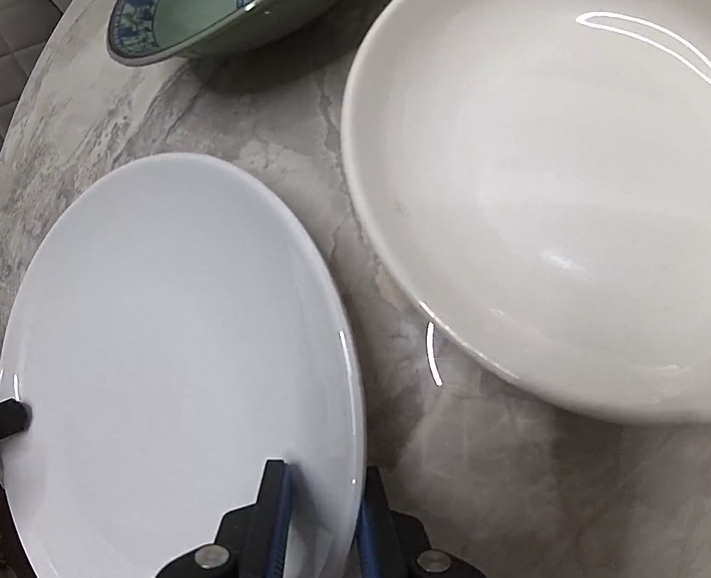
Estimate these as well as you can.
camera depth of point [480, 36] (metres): 0.130
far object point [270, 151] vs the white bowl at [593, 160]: point [270, 151]
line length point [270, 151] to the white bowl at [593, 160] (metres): 0.115
